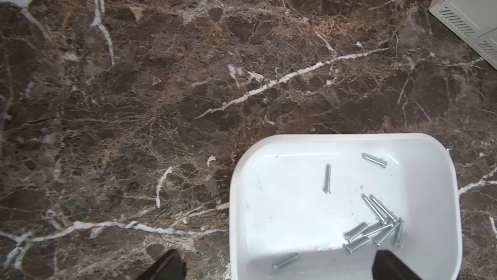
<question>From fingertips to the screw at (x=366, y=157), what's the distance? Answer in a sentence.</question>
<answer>From the end effector fingertips to the screw at (x=366, y=157) it is 22.2 centimetres.</answer>
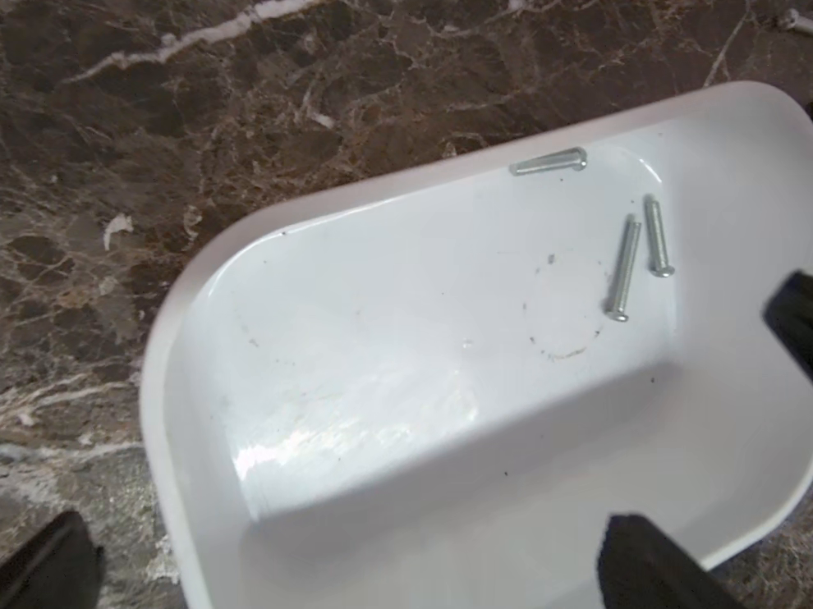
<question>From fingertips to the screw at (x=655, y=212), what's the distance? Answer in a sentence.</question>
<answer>From the end effector fingertips to the screw at (x=655, y=212) it is 22.0 centimetres.</answer>
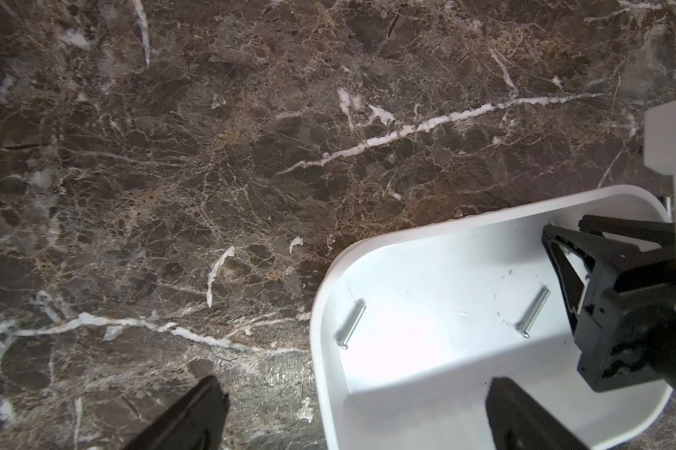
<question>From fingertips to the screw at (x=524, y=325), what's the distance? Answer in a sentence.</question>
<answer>From the end effector fingertips to the screw at (x=524, y=325) it is 20.9 centimetres.</answer>
